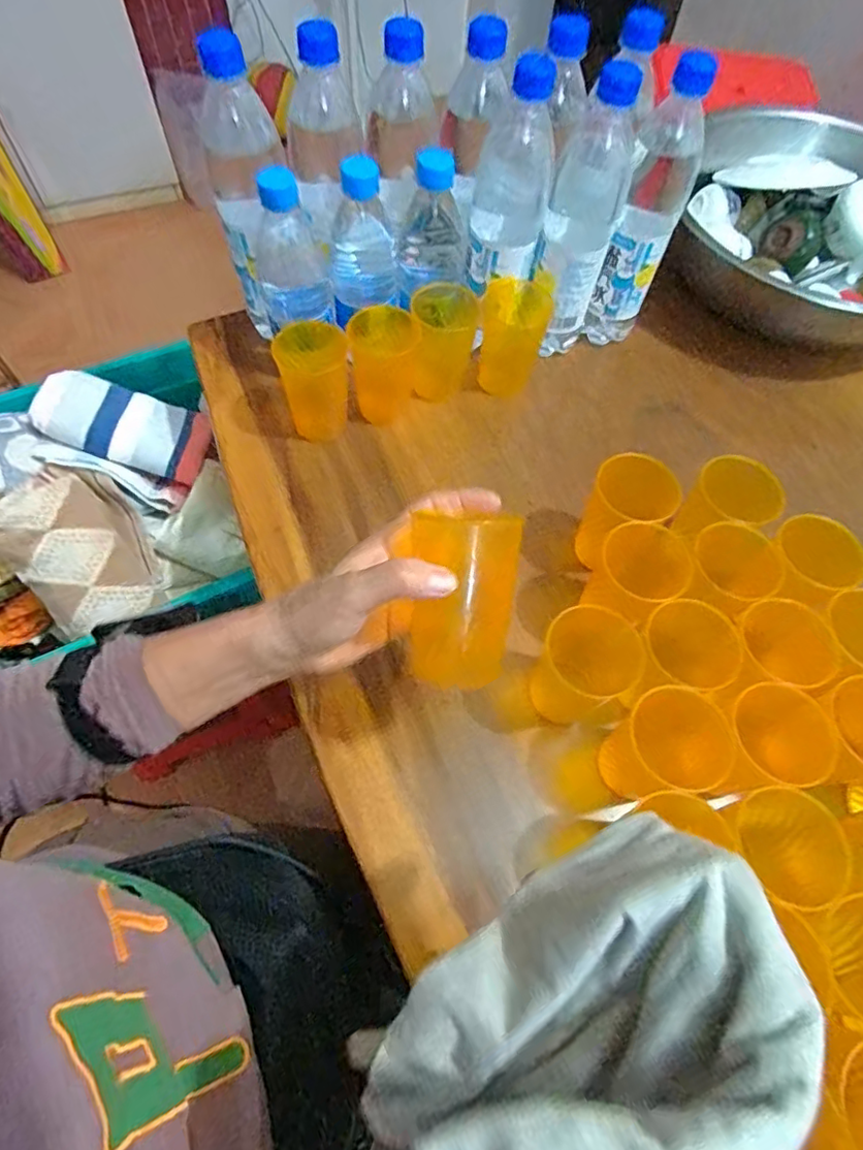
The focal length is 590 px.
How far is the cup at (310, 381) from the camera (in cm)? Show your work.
Endpoints: (299, 321), (336, 436)
Real span ≈ 10.7 cm
Span in the image = sqrt((336 - 299)^2 + (436 - 321)^2) = 121 px
Distance = focal length * real span / span in the image = 590 * 10.7 / 121 = 52.2 cm
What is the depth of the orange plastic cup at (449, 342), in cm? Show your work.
Endpoints: (436, 282), (442, 401)
Real span ≈ 11.3 cm
Span in the image = sqrt((442 - 436)^2 + (401 - 282)^2) = 119 px
Distance = focal length * real span / span in the image = 590 * 11.3 / 119 = 56.0 cm
